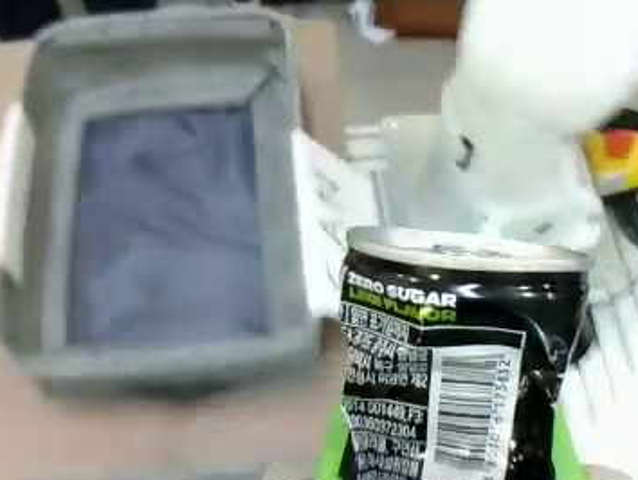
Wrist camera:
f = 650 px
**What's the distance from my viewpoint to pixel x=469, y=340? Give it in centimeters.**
12.0 centimeters

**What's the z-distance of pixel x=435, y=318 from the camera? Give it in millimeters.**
122 millimeters

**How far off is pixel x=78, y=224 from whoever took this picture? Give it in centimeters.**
53.3 centimeters

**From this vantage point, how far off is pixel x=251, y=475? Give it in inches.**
16.9 inches

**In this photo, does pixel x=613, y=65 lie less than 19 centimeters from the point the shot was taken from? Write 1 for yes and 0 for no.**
0

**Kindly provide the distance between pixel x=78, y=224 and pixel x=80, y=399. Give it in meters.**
0.147 meters

